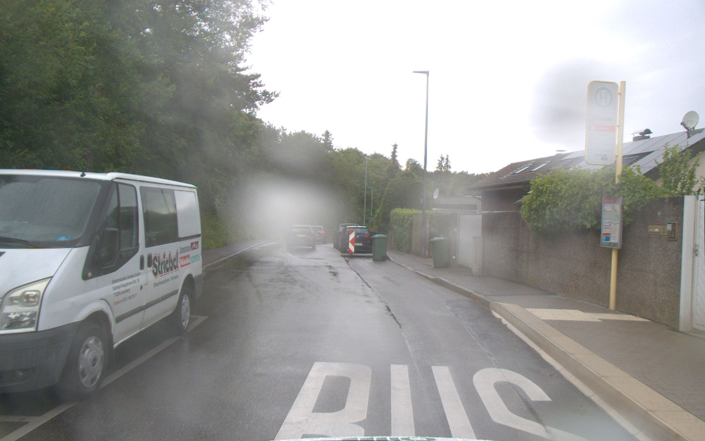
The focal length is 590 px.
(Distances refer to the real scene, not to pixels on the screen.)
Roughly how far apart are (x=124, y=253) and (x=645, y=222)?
306 inches

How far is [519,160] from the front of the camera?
4292 cm

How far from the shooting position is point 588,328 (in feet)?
26.0

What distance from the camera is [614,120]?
9.86m

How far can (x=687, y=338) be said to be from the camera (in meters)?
7.53

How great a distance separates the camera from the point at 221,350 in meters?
7.19

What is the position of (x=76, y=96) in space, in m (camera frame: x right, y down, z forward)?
(-5.02, -2.04, 10.55)

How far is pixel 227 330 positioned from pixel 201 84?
17675 mm

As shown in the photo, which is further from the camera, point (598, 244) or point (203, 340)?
point (598, 244)

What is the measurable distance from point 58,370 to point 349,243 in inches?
919

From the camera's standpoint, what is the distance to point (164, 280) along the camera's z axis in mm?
6735

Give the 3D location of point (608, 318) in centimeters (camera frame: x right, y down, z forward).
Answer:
(376, 145, 888)

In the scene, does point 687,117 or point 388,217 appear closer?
point 687,117

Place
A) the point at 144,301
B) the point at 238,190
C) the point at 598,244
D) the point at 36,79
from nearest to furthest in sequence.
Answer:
1. the point at 144,301
2. the point at 36,79
3. the point at 598,244
4. the point at 238,190

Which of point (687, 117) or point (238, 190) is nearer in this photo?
point (687, 117)

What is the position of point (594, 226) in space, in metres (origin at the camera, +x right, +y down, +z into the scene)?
(4.33, 0.16, 10.85)

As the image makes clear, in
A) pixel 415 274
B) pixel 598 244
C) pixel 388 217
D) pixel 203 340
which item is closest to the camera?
pixel 203 340

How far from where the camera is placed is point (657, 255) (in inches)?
358

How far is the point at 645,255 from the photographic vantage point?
941cm

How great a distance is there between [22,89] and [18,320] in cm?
617

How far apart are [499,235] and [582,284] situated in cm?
511

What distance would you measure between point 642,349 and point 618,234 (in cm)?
362

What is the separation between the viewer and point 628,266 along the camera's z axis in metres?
9.89
